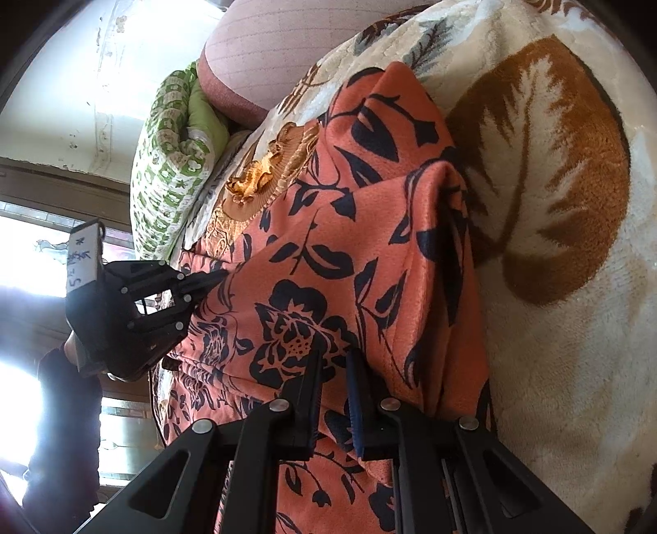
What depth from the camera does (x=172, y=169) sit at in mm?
344

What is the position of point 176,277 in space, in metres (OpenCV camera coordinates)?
(-0.154, -0.012, 0.214)

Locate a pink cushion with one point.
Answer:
(279,49)

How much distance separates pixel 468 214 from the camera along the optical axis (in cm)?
9.5

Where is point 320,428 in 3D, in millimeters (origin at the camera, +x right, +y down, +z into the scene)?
(-7, 72, 118)

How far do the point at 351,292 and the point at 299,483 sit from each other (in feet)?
0.400

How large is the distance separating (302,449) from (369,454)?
2.0 cm

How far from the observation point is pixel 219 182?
397 mm

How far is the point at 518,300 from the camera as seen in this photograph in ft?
0.250

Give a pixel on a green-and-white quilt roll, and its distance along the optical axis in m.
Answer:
(173, 164), 0.340 m

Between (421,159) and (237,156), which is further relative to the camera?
(237,156)

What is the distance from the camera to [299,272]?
0.124 m

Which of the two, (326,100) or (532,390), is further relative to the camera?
(326,100)

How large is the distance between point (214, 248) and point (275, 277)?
0.716 feet

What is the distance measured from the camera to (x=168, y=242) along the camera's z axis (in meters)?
0.522

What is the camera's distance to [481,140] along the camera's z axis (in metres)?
0.089

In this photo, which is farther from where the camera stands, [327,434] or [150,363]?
[150,363]

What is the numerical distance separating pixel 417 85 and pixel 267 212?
0.144 metres

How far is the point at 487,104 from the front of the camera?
8.4 cm
